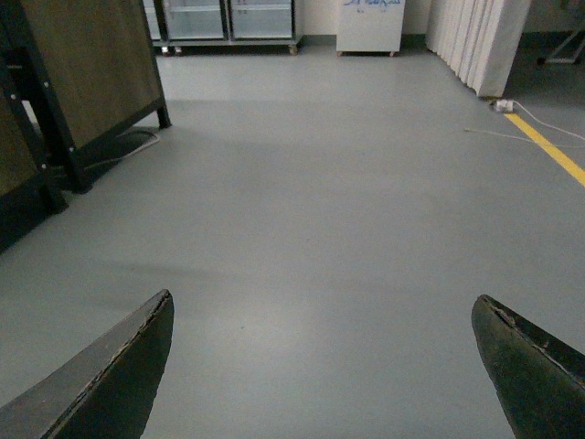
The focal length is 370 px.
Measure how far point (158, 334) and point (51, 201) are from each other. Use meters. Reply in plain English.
Roughly 1.232 m in a straight line.

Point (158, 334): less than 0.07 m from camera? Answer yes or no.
No

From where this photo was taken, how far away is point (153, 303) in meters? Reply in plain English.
0.089 m.

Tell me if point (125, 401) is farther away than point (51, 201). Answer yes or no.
No

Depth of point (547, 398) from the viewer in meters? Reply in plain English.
0.074 m from the camera.

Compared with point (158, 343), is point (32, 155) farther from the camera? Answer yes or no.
Yes

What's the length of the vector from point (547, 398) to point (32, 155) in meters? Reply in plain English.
Roughly 1.242 m.

